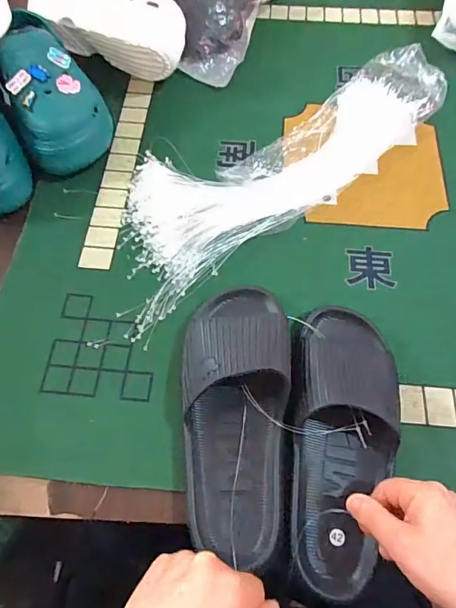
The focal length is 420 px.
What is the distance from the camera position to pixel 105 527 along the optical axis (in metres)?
0.498

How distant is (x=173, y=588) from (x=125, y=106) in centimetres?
59.7

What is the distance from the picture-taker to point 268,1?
2.224 ft

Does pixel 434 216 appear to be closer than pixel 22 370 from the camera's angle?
No

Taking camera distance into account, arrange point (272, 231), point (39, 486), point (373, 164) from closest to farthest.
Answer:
point (39, 486)
point (272, 231)
point (373, 164)

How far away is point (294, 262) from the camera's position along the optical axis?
1.663ft

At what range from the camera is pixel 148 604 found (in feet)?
0.877

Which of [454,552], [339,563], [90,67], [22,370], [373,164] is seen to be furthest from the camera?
[90,67]

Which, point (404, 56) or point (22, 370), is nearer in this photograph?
point (22, 370)

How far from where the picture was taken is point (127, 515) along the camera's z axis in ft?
1.269

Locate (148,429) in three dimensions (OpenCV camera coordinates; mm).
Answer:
(-80, 126, 420)

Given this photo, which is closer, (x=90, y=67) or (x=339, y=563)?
(x=339, y=563)

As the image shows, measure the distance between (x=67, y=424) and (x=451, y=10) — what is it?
788mm

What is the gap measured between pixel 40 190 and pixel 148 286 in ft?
0.677

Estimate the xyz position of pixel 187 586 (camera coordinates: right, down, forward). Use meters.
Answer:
(-0.026, 0.183, 0.270)

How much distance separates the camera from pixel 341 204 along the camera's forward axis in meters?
0.532

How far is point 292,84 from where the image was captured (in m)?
0.639

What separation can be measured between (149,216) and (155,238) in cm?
3.4

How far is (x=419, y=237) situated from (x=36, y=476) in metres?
0.508

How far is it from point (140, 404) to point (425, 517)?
27.0 centimetres

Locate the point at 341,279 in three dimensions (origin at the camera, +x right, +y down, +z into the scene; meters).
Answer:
(0.136, -0.029, 0.500)

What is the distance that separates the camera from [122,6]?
1.768ft

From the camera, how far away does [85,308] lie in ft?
1.561
